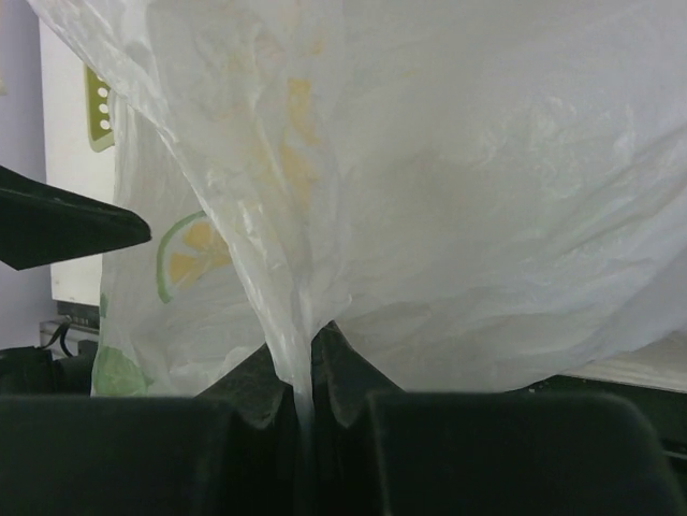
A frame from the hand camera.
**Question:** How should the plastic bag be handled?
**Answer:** Gently, so it doesn't tear.

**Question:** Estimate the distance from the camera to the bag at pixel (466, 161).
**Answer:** The range from the camera to the bag at pixel (466, 161) is 23.2 centimeters.

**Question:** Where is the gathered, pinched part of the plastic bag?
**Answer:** It is between the dark gripper fingers at the bottom of the photo.

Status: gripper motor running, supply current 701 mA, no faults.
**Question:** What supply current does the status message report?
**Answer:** 701 mA

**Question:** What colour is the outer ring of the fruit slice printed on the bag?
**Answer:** The outer ring of the printed fruit slice is green.

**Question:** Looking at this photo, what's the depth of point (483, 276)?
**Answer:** The camera depth at point (483, 276) is 22.9 centimeters.

